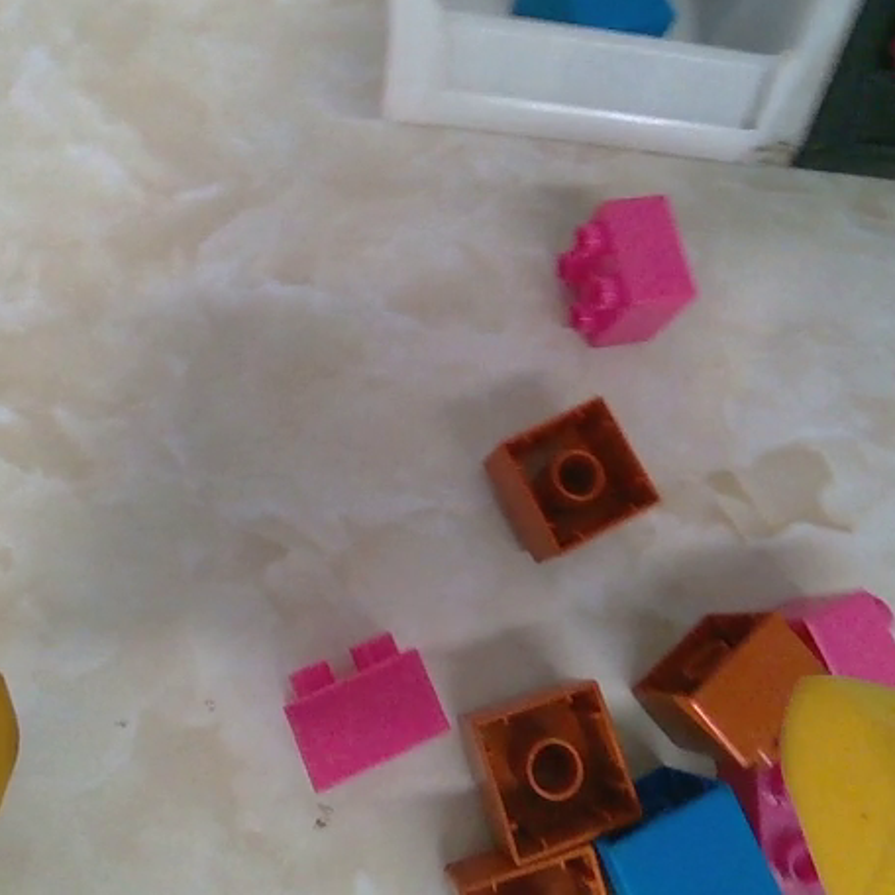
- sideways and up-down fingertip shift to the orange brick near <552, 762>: 3.7 cm right; 7.8 cm down.
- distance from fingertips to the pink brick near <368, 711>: 8.2 cm.
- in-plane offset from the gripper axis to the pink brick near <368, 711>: 0.6 cm left; 5.9 cm down.
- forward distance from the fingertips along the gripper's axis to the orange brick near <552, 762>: 5.9 cm.
